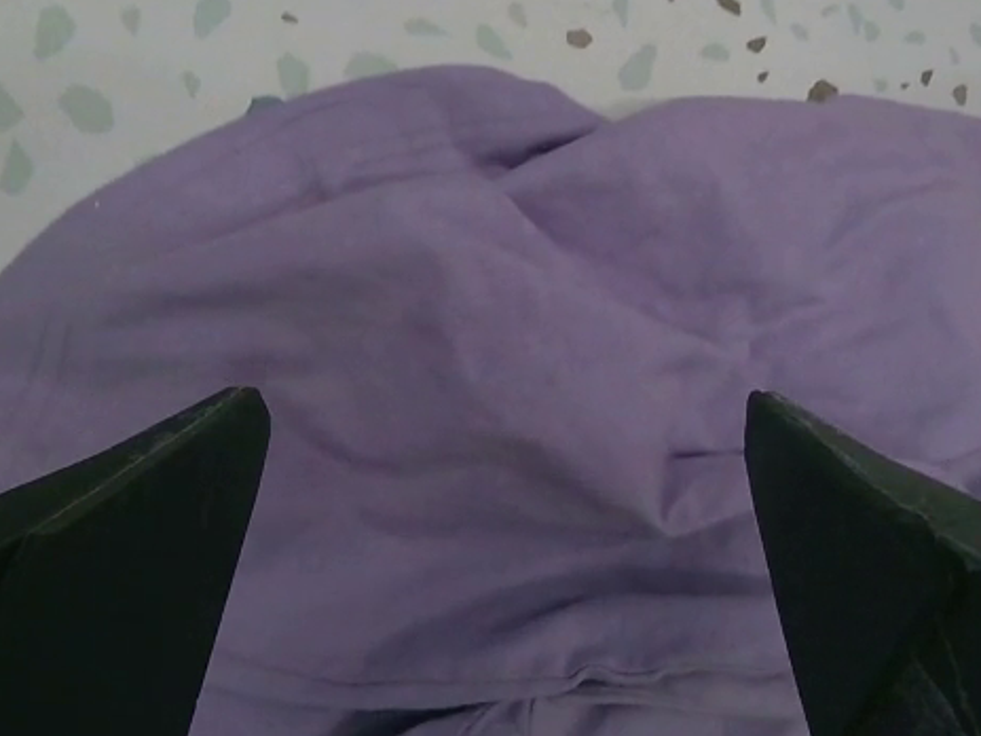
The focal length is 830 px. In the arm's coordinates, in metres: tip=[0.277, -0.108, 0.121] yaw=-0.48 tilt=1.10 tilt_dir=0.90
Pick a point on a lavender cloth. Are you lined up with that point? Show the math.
Lavender cloth: pixel (504, 307)
Going straight down, the gripper lands at: (390, 426)
Error right in the image ≈ 0.026 m
Error up in the image ≈ 0.034 m
Image right, in the arm's axes = (cos(yaw), sin(yaw)) = (cos(-0.48), sin(-0.48)) = (0.887, -0.462)
Image up, in the arm's axes = (-sin(yaw), cos(yaw)) = (0.462, 0.887)
Move = error right × image right + error up × image up = 0.026 × (0.887, -0.462) + 0.034 × (0.462, 0.887) = (0.039, 0.018) m
New position = tip + move = (0.277, -0.108) + (0.039, 0.018) = (0.316, -0.090) m
Distance to move = √(0.039² + 0.018²) = 0.043 m
Lined up (within 0.02 m)? 0.043 ≥ 0.02, so no
